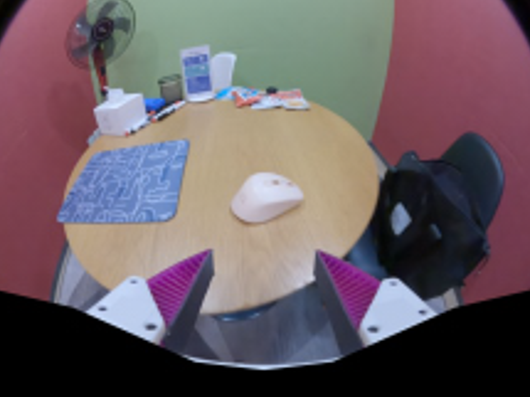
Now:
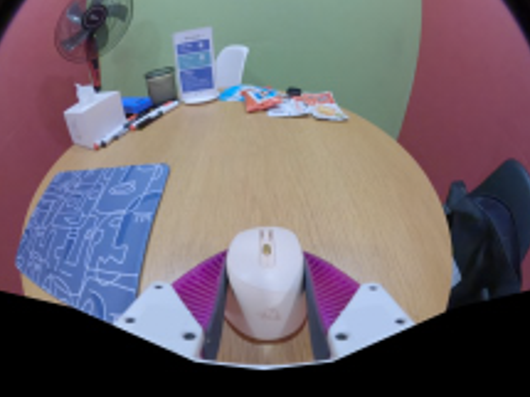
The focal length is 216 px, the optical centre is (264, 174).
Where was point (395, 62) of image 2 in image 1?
[368, 59]
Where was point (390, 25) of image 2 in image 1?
[362, 26]
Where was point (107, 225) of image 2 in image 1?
[152, 174]
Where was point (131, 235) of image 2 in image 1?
[171, 175]
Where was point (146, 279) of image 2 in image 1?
[182, 195]
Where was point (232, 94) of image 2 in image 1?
[225, 95]
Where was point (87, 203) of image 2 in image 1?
[132, 165]
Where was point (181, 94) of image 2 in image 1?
[186, 95]
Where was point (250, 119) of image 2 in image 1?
[239, 111]
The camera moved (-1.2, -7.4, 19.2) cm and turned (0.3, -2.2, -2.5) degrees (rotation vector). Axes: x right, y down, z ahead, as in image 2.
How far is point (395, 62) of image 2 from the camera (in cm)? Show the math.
Match in image 1: (368, 59)
Lens distortion: too large to triangulate
Estimated depth ≈ 113.2 cm
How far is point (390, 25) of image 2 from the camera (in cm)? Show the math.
Match in image 1: (362, 26)
Lens distortion: too large to triangulate
Estimated depth ≈ 96.2 cm
